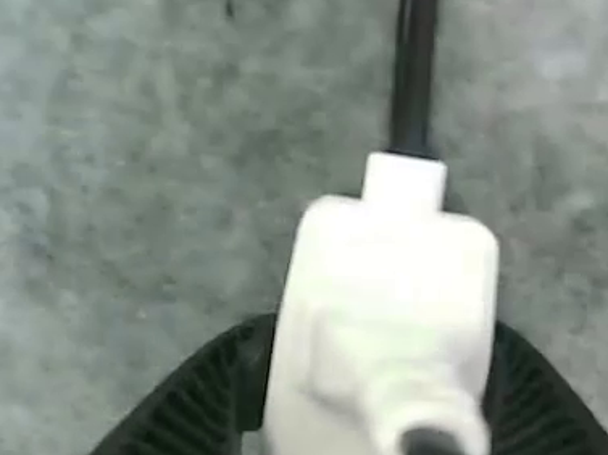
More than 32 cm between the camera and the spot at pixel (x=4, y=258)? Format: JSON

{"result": false}

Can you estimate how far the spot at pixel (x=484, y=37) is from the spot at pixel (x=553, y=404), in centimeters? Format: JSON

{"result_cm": 5.6}

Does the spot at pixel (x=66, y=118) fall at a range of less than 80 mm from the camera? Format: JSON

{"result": false}

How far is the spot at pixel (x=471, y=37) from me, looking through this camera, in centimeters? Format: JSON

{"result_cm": 11.2}

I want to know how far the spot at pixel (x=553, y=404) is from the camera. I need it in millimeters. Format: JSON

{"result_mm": 100}

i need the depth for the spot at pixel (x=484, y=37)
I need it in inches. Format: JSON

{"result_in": 4.4}

